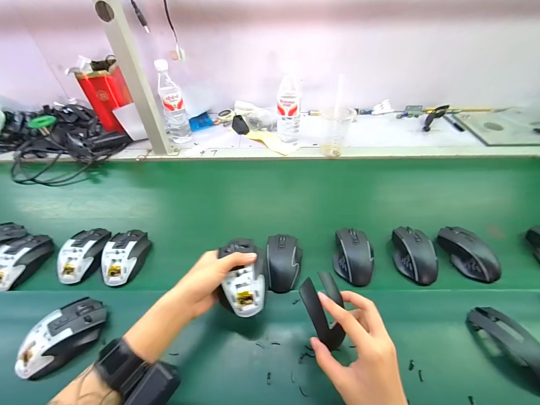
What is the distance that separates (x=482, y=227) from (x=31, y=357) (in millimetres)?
791

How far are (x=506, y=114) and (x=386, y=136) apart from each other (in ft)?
1.47

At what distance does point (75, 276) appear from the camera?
17.93 inches

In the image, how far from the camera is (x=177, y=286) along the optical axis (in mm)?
320

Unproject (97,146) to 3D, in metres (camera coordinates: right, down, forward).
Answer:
(-0.509, -0.167, 0.732)

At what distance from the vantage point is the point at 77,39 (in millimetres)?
764

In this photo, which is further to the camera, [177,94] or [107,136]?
[107,136]

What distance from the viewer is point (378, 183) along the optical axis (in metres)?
0.71

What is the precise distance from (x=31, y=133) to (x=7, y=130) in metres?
0.07

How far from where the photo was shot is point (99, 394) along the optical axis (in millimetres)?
257

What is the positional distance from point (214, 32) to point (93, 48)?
0.39 metres

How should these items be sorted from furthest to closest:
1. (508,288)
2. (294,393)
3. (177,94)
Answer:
(177,94)
(508,288)
(294,393)

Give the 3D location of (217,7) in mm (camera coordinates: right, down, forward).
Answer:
(-150, -555, 705)

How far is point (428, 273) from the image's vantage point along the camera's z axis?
0.44 meters

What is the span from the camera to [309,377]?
34.2 cm

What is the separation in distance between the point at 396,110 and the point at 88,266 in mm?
1023

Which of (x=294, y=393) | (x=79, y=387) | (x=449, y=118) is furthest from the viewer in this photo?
(x=449, y=118)

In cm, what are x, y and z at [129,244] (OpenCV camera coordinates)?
(-27.0, 8.1, 47.5)

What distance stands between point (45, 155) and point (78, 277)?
0.52 m

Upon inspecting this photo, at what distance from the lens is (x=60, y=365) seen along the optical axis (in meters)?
0.35

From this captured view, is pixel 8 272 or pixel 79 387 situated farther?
pixel 8 272

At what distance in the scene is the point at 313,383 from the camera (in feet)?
1.11

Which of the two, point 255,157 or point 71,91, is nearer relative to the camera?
point 255,157
